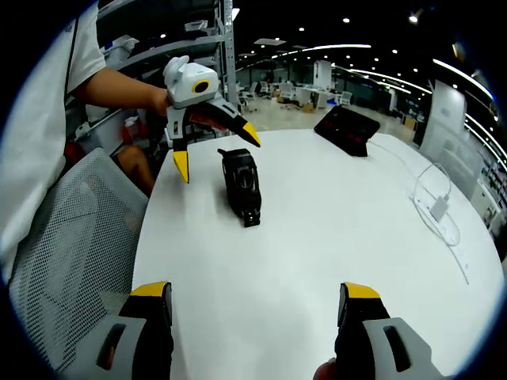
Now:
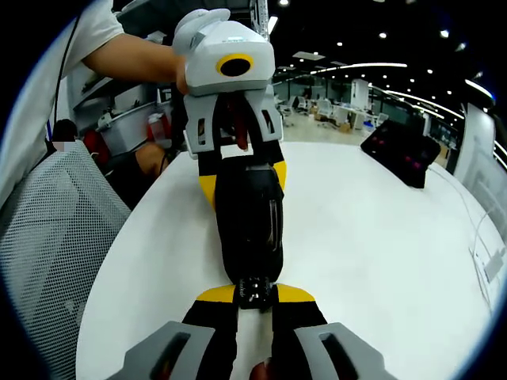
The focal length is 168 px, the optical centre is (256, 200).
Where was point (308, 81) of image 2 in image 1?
[269, 66]
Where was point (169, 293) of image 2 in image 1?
[200, 235]
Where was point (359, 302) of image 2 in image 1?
[310, 221]
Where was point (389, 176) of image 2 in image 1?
[335, 150]
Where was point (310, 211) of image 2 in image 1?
[275, 178]
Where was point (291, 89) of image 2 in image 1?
[253, 75]
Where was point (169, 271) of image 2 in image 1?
[196, 224]
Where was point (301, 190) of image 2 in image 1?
[267, 166]
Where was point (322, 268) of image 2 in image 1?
[285, 206]
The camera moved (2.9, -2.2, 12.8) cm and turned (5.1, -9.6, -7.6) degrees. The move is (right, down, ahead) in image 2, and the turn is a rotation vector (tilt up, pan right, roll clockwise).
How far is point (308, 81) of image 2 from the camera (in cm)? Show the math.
Same point in image 1: (269, 66)
Lens distortion: too large to triangulate
Depth by eye ≈ 416.9 cm
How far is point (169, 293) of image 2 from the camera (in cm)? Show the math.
Same point in image 1: (200, 235)
Lens distortion: too large to triangulate
Depth by eye ≈ 12.6 cm
